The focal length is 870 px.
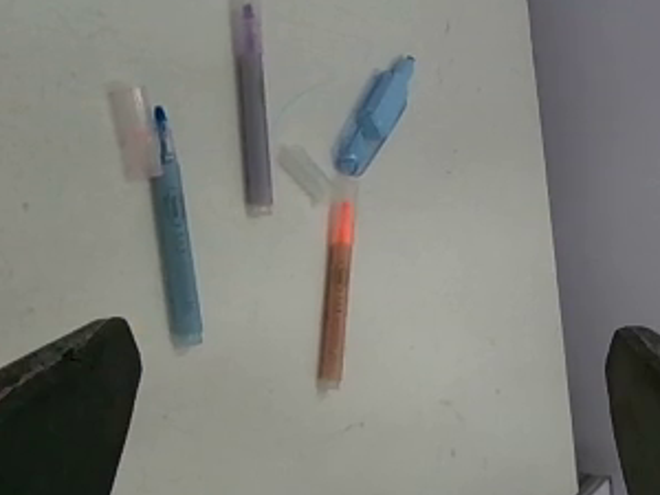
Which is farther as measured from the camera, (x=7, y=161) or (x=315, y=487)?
(x=315, y=487)

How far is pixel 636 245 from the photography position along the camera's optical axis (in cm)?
78.7

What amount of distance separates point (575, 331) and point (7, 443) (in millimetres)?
777

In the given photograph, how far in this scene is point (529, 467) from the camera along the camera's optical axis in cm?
69.4

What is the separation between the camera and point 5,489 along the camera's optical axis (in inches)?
4.19

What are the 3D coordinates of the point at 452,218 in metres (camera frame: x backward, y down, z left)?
(-0.614, -0.020, -0.088)

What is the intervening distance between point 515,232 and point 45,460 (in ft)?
2.03

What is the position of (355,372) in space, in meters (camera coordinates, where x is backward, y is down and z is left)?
(-0.503, 0.073, -0.015)

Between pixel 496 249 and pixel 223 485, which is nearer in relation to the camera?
pixel 223 485

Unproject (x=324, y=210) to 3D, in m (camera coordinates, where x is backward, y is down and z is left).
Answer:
(-0.489, -0.021, 0.002)

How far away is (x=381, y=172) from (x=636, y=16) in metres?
0.37

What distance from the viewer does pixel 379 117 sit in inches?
20.52

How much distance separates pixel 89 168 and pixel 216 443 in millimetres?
139

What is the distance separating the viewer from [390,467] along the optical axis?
20.69 inches

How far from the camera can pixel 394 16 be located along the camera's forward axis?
56.7 cm

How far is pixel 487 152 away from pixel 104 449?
0.56 meters

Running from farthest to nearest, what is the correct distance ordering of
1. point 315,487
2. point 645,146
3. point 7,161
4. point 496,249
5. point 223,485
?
1. point 645,146
2. point 496,249
3. point 315,487
4. point 223,485
5. point 7,161

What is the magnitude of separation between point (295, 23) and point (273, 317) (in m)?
0.16

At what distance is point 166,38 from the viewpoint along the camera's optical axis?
1.305ft

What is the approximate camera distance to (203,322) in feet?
1.33

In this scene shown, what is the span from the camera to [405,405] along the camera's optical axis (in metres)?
0.55

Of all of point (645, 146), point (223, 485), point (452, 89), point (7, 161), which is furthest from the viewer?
point (645, 146)

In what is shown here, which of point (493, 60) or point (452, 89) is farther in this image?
point (493, 60)
